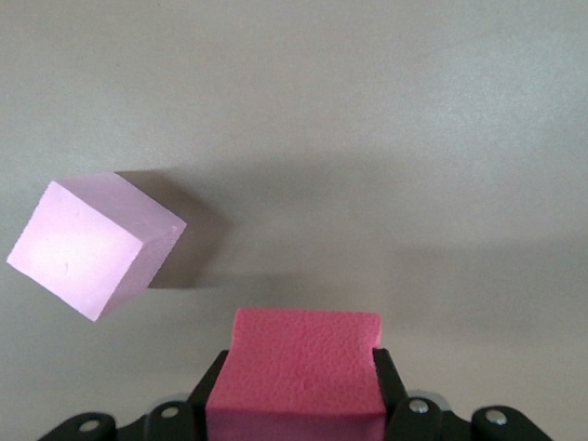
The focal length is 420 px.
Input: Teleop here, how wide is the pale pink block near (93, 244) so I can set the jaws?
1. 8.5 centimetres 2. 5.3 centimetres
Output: 1
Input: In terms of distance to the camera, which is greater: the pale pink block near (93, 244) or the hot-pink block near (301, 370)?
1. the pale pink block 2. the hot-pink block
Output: 1
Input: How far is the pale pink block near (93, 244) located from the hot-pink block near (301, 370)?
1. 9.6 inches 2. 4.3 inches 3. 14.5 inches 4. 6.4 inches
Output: 4
